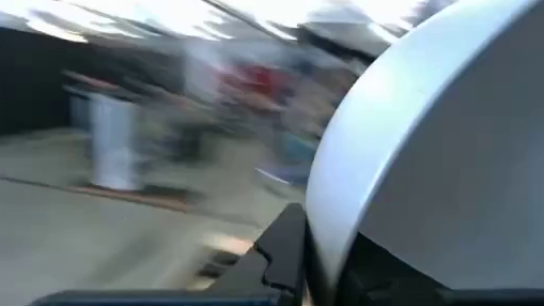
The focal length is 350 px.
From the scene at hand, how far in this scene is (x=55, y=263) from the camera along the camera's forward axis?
6.913ft

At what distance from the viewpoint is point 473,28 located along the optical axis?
0.226ft

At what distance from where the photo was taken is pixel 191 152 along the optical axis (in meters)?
4.24

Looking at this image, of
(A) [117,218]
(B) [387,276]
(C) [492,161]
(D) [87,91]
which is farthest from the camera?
(D) [87,91]

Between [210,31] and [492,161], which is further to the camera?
[210,31]

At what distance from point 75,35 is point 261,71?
213.5 cm

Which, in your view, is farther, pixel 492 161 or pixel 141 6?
pixel 141 6

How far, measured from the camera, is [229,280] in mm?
60

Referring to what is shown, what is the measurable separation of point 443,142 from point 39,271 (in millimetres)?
2488

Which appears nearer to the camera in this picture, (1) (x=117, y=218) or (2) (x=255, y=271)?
(2) (x=255, y=271)

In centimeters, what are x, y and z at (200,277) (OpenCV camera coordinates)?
(-13.2, 23.0, 63.5)

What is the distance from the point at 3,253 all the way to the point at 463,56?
2.81 m

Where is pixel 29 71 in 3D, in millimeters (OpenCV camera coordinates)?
(-2812, -948, 4006)

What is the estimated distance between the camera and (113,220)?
272.4 cm

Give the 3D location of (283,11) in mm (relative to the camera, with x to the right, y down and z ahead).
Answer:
(135, -1620, 3975)

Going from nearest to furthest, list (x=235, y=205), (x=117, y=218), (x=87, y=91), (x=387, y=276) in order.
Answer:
(x=387, y=276) → (x=117, y=218) → (x=235, y=205) → (x=87, y=91)

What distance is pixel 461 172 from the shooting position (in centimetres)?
12.6

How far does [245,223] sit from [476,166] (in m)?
2.77

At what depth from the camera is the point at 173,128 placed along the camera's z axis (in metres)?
4.09

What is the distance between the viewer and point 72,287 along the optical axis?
190.1 cm

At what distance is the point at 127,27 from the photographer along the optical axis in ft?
13.02

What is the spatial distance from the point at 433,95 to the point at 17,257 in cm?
272.1

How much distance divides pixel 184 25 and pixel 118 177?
1.87 m
